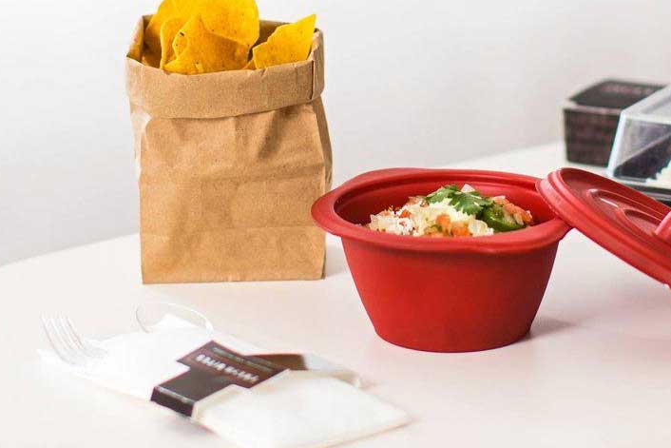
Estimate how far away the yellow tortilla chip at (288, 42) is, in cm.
96.3
